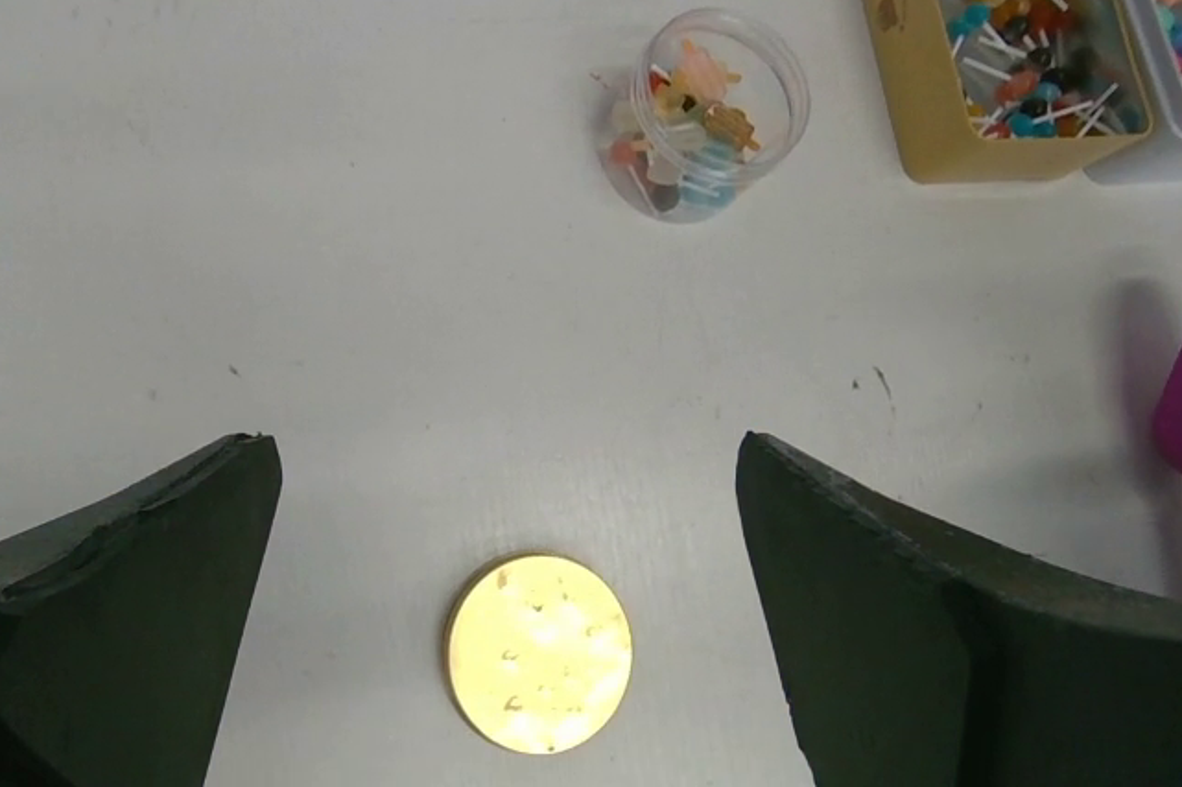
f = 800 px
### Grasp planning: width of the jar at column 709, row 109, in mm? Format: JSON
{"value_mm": 104}

